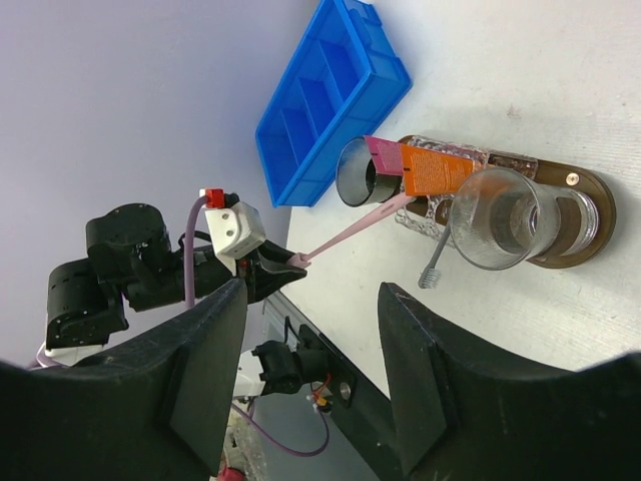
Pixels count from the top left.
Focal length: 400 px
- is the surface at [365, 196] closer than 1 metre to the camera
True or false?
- True
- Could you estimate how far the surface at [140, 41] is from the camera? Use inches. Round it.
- About 28 inches
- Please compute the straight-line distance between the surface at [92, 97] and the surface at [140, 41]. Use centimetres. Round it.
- About 13 centimetres
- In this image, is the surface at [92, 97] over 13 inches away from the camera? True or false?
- True
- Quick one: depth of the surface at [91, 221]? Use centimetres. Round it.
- About 36 centimetres
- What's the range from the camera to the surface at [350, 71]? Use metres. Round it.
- About 0.68 metres
